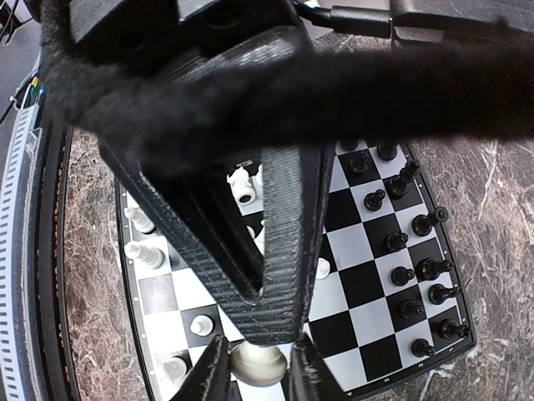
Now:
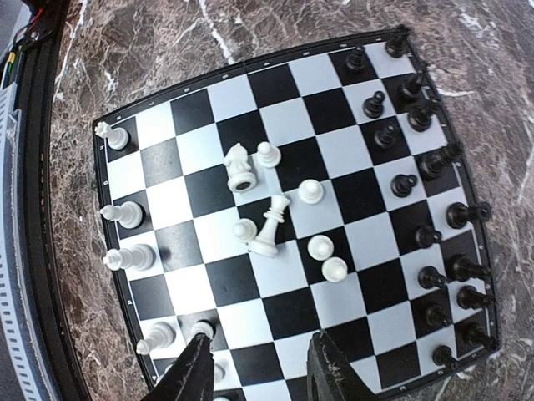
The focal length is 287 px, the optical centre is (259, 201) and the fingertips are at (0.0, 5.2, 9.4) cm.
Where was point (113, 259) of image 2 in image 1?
[134, 248]
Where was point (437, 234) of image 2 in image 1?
[405, 237]
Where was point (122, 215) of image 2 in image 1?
[140, 218]
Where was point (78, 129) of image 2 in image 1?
[98, 150]
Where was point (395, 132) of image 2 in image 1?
[367, 161]
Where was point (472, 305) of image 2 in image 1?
[442, 297]
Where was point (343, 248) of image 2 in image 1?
[326, 251]
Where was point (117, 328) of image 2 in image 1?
[118, 328]
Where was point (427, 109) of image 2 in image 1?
[393, 142]
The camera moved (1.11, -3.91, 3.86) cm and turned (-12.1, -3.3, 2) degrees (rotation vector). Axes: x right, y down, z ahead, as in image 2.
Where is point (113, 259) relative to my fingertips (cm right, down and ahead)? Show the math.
Same point in image 1: (134, 248)
Lens distortion: large, but it has little effect on this depth
With the camera's turn undone = (134, 248) rotated by (12.1, 3.3, -2) degrees = (155, 190)
Disparity in y = 190 - 259 = -69 px
Pixels from centre = 190 - 201 = -11 px
Depth = (focal length · move down - pixels from centre · move ahead) / disparity = (287 · (-3.91) - (-11) · 3.86) / (-69) = (-1122.17 - (-42.46)) / (-69) = -1079.71 / (-69) = 15.6 cm
Right of the camera ≈ -8.8 cm
Down from the camera ≈ 3.5 cm
From the fingertips = (right, down, depth) - fingertips = (-8.8, 3.5, 15.6) - (0.0, 5.2, 9.4) = (-8.8, -1.7, 6.2) cm
If I closed now, would that point be between the fingertips? no
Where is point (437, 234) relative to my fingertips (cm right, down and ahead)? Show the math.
Same point in image 1: (405, 237)
Lens distortion: large, but it has little effect on this depth
With the camera's turn undone = (405, 237) rotated by (12.1, 3.3, -2) degrees = (426, 171)
Disparity in y = 171 - 234 = -63 px
Pixels from centre = 171 - 201 = -30 px
Depth = (focal length · move down - pixels from centre · move ahead) / disparity = (287 · (-3.91) - (-30) · 3.86) / (-63) = (-1122.17 - (-115.8)) / (-63) = -1006.37 / (-63) = 16.0 cm
Right of the camera ≈ 11.5 cm
Down from the camera ≈ 2.1 cm
From the fingertips = (right, down, depth) - fingertips = (11.5, 2.1, 16.0) - (0.0, 5.2, 9.4) = (11.5, -3.1, 6.6) cm
If I closed now, would that point be between the fingertips? no
